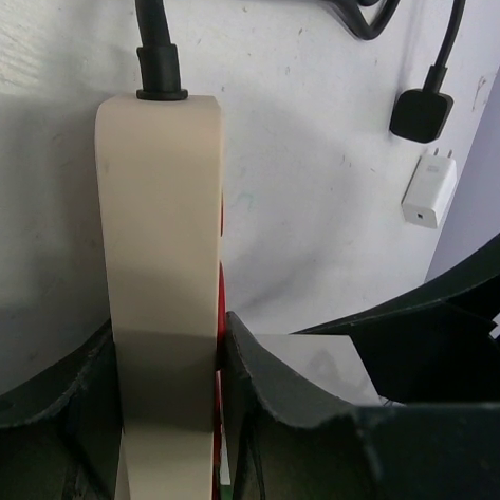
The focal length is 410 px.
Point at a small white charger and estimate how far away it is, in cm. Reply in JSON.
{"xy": [432, 183], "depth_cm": 39.0}
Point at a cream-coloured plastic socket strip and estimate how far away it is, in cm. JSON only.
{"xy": [158, 148], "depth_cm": 8.7}
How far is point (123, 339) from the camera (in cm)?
10.7
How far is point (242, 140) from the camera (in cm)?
17.8
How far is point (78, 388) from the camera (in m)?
0.084
